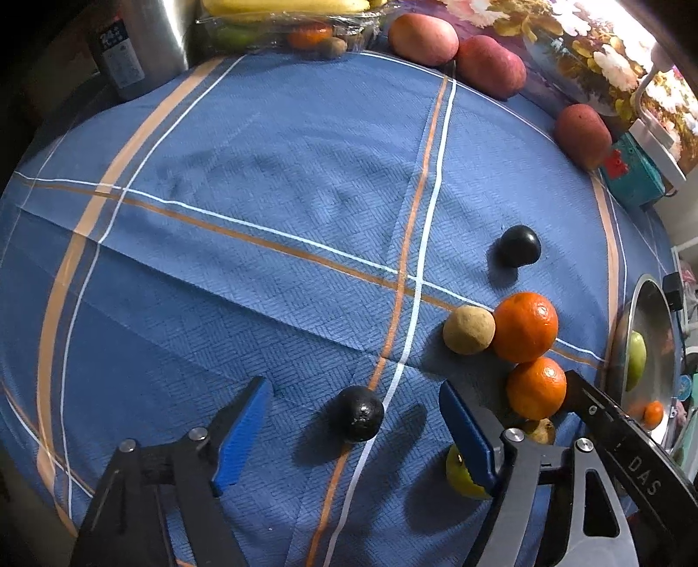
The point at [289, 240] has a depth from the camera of thirteen centimetres.
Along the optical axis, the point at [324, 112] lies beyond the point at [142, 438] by five centimetres.
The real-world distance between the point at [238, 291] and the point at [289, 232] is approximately four centimetres.
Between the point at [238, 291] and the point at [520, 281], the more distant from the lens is the point at [520, 281].
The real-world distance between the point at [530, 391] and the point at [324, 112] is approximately twenty-one centimetres.
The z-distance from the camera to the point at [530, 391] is eleven centimetres.
